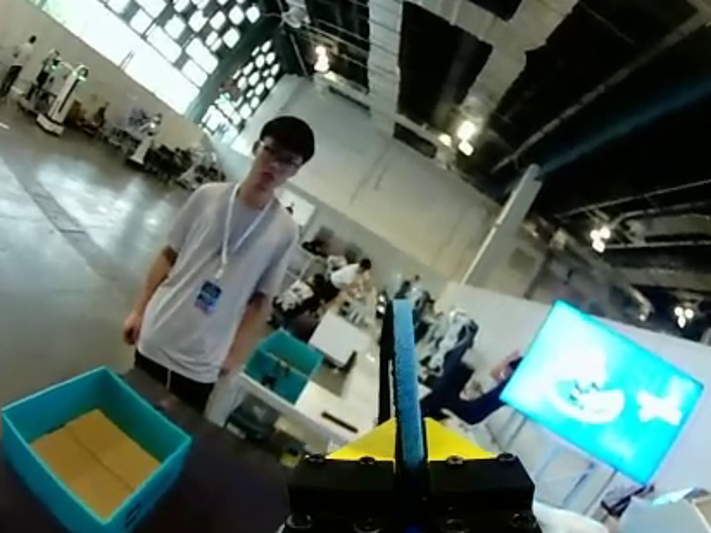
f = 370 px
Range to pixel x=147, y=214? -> Estimated at 531.5 cm.
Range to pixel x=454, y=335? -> Estimated at 403.7 cm.
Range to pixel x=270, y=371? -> Estimated at 158.1 cm.
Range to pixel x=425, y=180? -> Estimated at 764.7 cm.
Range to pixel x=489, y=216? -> Estimated at 731.9 cm.
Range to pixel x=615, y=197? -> Estimated at 456.0 cm.
